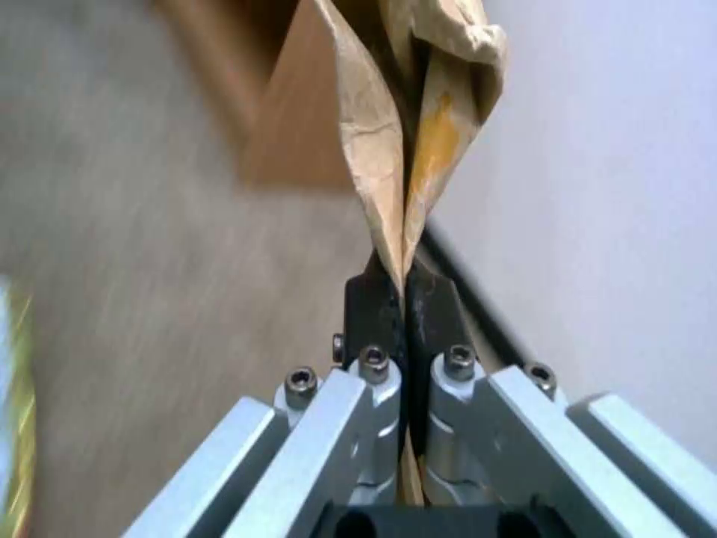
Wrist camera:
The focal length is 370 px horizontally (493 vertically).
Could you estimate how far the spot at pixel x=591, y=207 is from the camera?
63 centimeters.
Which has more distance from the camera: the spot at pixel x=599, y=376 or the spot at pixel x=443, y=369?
The spot at pixel x=599, y=376.
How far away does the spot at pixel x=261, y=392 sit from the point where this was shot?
38 centimeters.
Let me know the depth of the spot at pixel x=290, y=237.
55 centimeters.
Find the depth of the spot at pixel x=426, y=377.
10 centimeters.
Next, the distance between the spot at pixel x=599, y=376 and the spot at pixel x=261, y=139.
65 centimeters.
